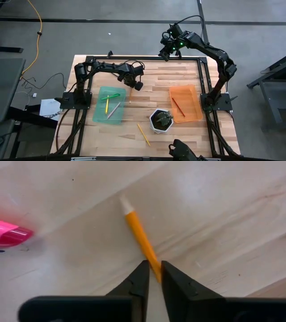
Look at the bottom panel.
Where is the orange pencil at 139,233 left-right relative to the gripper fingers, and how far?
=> left by 0.014 meters
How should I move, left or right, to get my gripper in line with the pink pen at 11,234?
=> left
